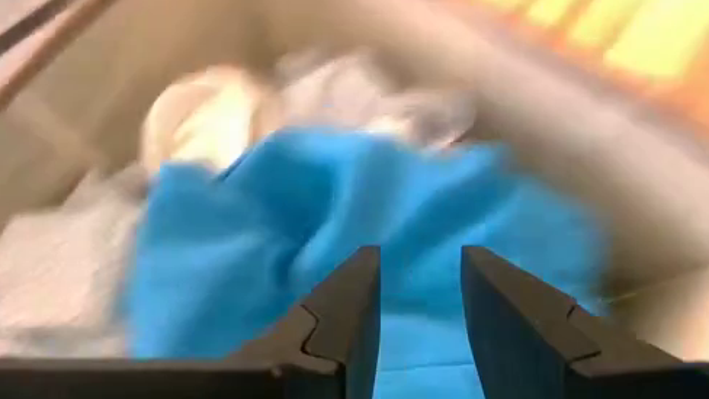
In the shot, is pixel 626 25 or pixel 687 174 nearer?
pixel 687 174

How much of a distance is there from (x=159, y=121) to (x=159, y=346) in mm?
108

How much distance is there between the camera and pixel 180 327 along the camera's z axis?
20.7cm

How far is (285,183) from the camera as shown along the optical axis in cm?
21.5

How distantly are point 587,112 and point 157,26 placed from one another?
192 mm

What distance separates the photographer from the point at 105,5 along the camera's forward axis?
0.639ft

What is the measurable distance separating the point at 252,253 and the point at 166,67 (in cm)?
10.3

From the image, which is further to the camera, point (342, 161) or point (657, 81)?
point (657, 81)

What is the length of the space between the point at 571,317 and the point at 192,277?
0.17 meters

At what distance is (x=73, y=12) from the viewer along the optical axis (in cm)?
19.3

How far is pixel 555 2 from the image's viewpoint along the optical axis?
0.43 m

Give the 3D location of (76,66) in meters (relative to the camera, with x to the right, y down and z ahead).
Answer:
(-0.113, -0.055, 0.197)

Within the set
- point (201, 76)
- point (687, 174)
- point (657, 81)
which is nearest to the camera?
point (687, 174)

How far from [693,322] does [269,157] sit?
0.676 feet

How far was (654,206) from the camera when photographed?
0.20 m

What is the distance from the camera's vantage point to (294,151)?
212mm

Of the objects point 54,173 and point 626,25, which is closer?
point 54,173

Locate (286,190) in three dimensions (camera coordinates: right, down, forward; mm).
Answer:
(-30, -4, 216)

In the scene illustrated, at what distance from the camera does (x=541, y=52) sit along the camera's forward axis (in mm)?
187

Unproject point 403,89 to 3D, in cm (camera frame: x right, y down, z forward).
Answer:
(2.8, -6.3, 26.6)

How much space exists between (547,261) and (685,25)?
0.36m

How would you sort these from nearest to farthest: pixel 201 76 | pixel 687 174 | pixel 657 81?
pixel 687 174, pixel 201 76, pixel 657 81

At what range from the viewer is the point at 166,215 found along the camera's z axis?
8.26 inches
